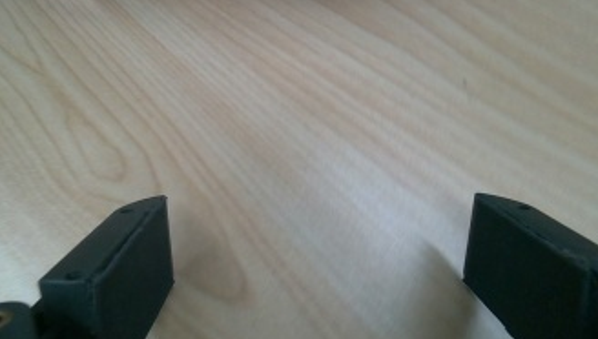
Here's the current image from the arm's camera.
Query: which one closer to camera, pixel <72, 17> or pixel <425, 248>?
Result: Pixel <425, 248>
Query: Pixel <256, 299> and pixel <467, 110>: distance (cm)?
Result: 9.3 centimetres
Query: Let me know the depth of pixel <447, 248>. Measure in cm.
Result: 11.0 centimetres
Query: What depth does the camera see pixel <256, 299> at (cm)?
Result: 9.9 centimetres
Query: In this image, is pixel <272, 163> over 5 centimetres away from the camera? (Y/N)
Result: Y
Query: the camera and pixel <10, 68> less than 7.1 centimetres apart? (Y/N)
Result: N
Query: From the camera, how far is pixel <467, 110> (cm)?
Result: 13.5 centimetres
